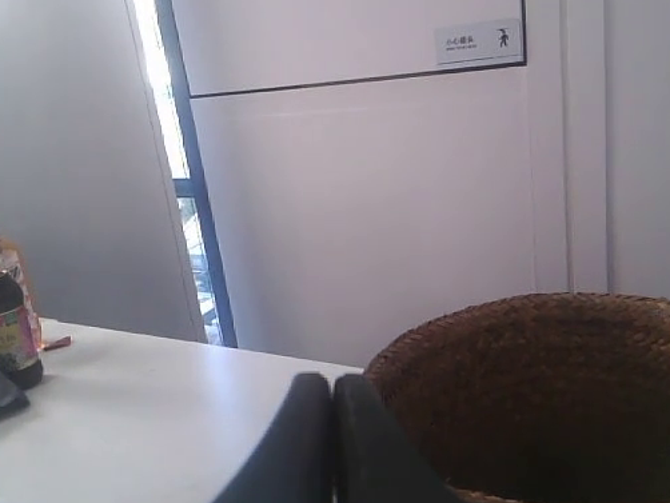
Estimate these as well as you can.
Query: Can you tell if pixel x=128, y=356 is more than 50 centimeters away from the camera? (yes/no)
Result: Yes
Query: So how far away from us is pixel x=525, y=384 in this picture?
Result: 52.4 centimeters
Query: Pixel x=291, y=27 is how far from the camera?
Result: 130.4 centimeters
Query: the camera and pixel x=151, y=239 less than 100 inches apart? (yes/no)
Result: Yes
